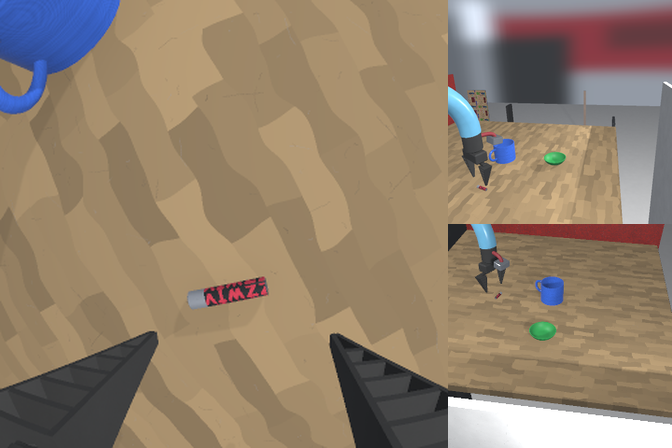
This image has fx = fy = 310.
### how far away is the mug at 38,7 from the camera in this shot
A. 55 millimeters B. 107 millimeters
B

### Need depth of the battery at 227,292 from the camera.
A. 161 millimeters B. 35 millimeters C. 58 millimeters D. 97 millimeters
A

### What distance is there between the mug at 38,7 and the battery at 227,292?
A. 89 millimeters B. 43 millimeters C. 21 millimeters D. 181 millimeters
D

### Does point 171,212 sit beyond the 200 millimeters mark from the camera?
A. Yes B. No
B

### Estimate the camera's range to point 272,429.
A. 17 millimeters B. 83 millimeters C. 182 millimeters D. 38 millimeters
C

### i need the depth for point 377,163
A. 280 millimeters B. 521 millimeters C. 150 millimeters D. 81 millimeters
C

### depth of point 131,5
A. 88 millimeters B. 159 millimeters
B

